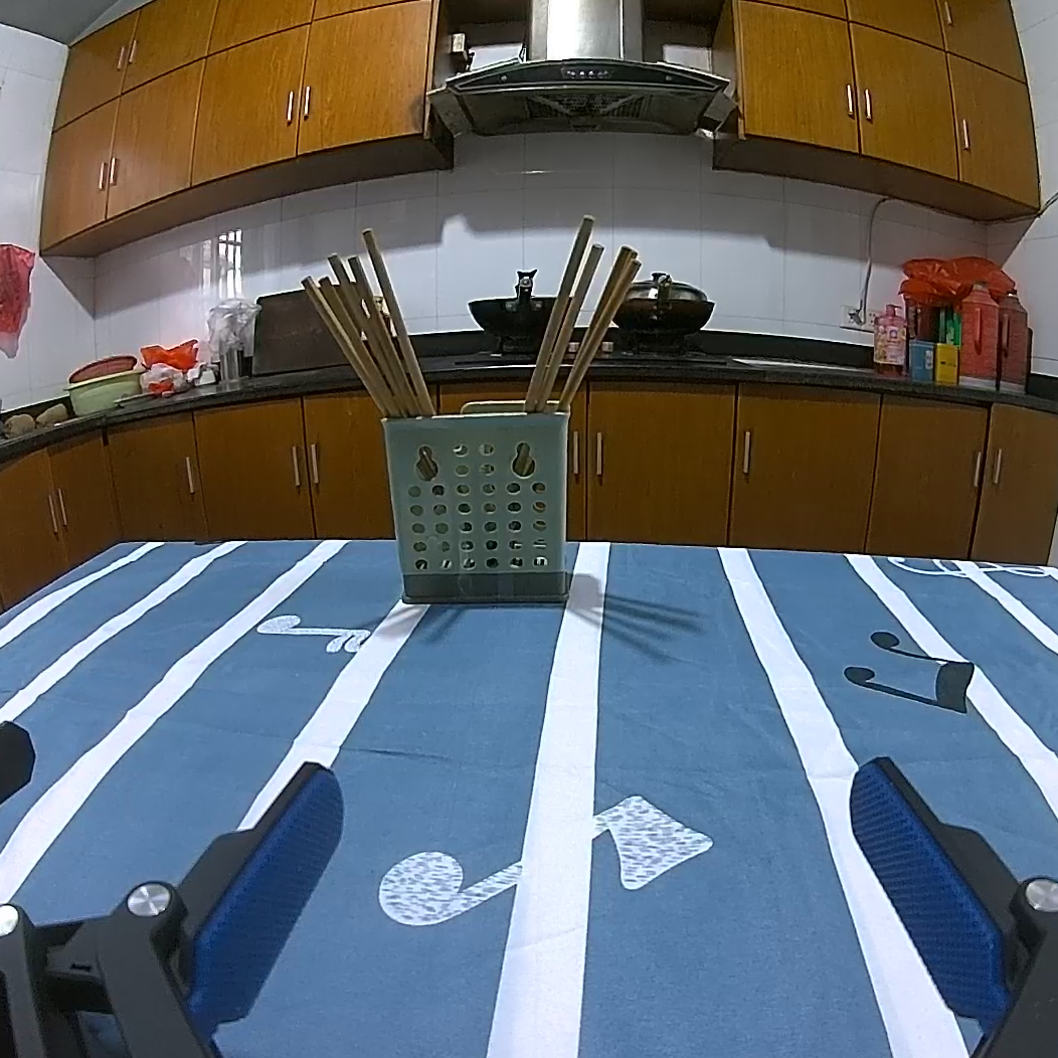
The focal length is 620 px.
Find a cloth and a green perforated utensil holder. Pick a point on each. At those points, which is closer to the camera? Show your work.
Cloth: pixel (597, 951), depth ≈ 19.4 cm
Green perforated utensil holder: pixel (475, 479), depth ≈ 43.1 cm
Compare the depths: 19.4 < 43.1
Closer to the camera: cloth
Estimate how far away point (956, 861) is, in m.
0.075
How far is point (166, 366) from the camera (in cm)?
177.6
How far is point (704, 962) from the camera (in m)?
0.189
